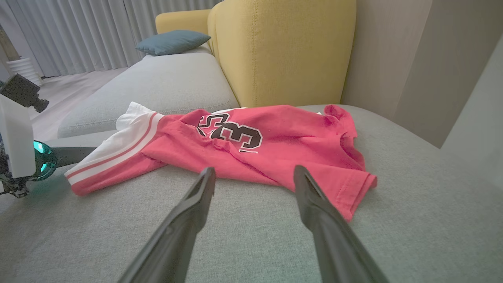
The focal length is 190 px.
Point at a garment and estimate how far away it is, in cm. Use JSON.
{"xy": [267, 145], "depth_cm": 29.4}
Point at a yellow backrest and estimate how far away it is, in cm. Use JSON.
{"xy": [283, 50], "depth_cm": 49.0}
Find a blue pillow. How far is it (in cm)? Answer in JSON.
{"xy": [173, 41], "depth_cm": 144.4}
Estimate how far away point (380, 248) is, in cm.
17.5
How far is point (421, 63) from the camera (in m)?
0.41
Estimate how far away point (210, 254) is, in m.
0.17
